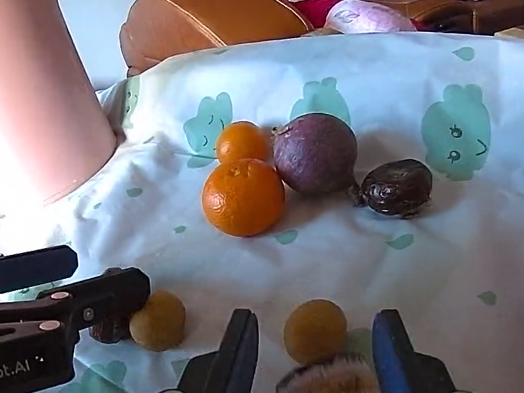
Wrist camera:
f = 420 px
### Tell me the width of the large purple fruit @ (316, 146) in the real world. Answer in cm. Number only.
4.7

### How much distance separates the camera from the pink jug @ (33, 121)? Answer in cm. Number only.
28.3

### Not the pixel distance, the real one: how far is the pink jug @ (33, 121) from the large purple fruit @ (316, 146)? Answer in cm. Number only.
24.3

